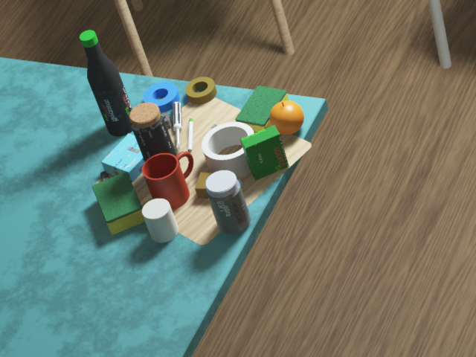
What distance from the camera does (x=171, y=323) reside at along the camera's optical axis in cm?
259.5

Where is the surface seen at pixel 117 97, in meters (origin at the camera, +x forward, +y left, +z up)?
(2.910, 0.229, 0.153)

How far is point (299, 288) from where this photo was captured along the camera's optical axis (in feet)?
11.450

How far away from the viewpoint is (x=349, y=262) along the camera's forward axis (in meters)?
3.512

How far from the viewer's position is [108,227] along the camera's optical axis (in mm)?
2765

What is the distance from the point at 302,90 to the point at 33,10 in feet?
3.191

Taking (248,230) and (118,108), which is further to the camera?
(118,108)

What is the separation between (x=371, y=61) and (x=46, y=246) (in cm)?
144.5

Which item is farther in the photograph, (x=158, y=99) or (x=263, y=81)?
(x=263, y=81)

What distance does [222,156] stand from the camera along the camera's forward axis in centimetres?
278.9

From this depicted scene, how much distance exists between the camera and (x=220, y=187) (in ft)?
8.675

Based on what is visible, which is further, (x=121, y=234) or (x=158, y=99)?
(x=158, y=99)

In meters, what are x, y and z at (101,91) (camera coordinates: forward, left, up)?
(2.891, 0.257, 0.164)

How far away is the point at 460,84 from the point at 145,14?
996mm

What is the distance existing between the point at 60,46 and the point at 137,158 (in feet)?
5.101

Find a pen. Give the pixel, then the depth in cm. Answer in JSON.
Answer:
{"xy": [190, 134], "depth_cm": 291.4}

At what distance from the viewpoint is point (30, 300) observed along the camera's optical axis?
8.901 feet

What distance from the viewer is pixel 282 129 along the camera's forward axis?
2.830 metres
